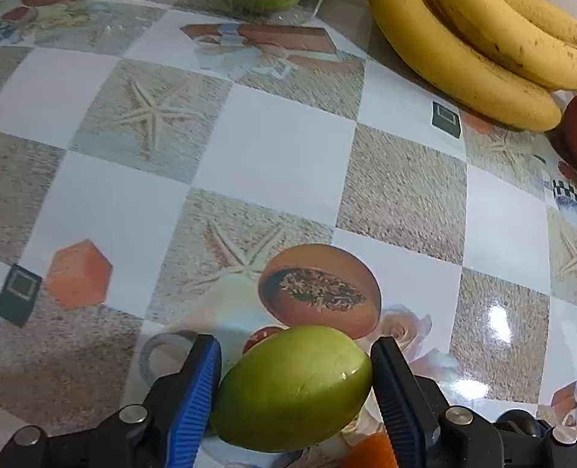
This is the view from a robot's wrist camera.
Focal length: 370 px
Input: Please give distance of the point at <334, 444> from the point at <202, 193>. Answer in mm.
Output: They're about 122 millimetres apart.
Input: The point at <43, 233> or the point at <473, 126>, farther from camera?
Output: Probably the point at <473, 126>.
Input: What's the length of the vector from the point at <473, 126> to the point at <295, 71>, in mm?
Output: Straight line: 117 millimetres.
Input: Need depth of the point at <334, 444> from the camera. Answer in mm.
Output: Around 135 millimetres.
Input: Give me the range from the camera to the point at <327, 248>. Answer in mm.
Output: Looks like 163 millimetres.
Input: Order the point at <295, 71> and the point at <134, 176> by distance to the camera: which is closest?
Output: The point at <134, 176> is nearer the lens.
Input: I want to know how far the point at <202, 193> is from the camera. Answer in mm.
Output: The depth is 162 millimetres.
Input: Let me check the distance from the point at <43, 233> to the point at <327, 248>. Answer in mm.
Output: Somewhere around 130 millimetres.
